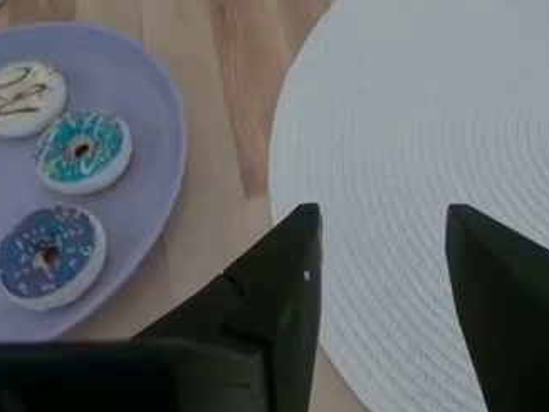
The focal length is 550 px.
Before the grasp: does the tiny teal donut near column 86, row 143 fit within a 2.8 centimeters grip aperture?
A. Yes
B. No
B

